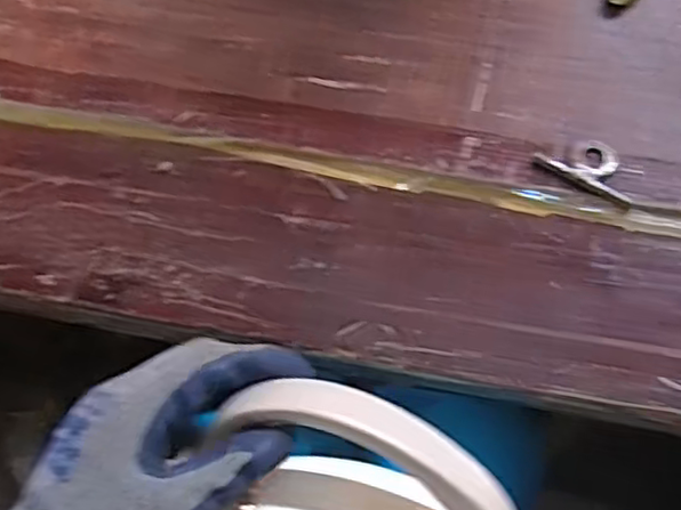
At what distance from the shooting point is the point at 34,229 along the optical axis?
513 mm

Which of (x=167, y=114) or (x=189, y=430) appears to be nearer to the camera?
(x=189, y=430)

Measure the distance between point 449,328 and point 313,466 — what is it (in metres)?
0.130

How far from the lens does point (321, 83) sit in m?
0.528

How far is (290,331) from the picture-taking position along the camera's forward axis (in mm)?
469

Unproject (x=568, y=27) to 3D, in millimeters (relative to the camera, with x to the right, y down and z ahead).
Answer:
(168, -167, 520)

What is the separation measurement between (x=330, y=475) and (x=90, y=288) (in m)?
0.210

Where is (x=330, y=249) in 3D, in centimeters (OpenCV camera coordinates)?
(-0.3, -0.4, 48.4)

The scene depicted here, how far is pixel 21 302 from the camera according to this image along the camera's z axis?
19.52 inches

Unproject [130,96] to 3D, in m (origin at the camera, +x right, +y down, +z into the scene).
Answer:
(-0.140, -0.111, 0.543)

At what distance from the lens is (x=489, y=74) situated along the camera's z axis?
515mm

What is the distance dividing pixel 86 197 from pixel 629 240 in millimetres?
355

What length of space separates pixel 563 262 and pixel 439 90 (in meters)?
0.151

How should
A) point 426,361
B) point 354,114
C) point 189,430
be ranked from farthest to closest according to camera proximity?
point 354,114 > point 426,361 > point 189,430

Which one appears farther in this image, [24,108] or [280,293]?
[24,108]

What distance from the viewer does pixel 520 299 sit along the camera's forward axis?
0.456m

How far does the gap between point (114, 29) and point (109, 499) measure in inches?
14.28

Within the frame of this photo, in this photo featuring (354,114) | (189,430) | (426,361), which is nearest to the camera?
(189,430)

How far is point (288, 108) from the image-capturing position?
0.524 metres

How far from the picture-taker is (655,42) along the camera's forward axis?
1.636ft

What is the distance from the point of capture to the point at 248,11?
557 mm

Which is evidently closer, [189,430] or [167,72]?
[189,430]

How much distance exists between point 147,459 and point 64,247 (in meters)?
0.215
